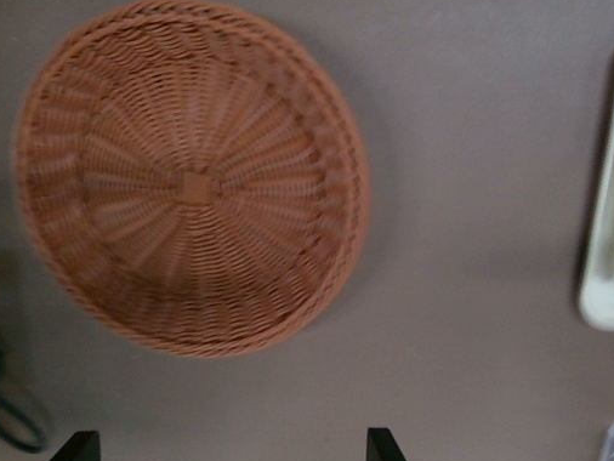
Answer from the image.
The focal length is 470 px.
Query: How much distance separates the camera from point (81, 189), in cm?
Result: around 42.7 cm
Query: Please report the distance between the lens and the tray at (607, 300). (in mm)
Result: around 441 mm
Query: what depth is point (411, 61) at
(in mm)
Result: around 397 mm
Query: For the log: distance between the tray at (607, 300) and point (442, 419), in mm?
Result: around 200 mm
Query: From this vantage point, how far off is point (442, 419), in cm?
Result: around 49.1 cm
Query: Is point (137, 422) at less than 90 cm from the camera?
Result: yep
